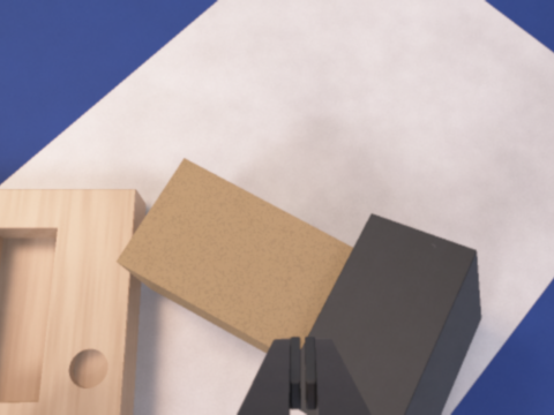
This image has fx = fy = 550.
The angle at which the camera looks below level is 73 deg.
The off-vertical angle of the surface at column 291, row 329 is 90 deg.
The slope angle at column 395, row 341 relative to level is 24 deg.
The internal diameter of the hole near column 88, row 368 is 0.7 inches.
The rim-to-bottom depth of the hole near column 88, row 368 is 0.3 inches.
